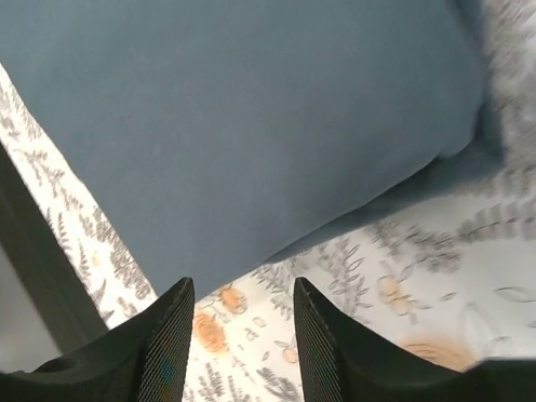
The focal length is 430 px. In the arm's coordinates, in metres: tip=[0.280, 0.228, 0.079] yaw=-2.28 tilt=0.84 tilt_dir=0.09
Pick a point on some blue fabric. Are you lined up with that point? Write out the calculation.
Blue fabric: pixel (242, 114)
Going straight down, the gripper lands at: (330, 238)
Gap right in the picture: about -0.035 m
Gap up in the picture: about 0.056 m
Picture right, in the arm's axes = (cos(yaw), sin(yaw)) = (cos(-2.28), sin(-2.28)) = (-0.651, -0.759)
Picture up, in the arm's axes = (-sin(yaw), cos(yaw)) = (0.759, -0.651)
Move = gap right * picture right + gap up * picture up = -0.035 * (-0.651, -0.759) + 0.056 * (0.759, -0.651) = (0.065, -0.010) m
New position = tip + move = (0.280, 0.228) + (0.065, -0.010) = (0.345, 0.218) m
Distance to move = sqrt(0.065^2 + (-0.010)^2) = 0.066 m
Lined up (within 0.02 m)? 0.066 >= 0.02, so no
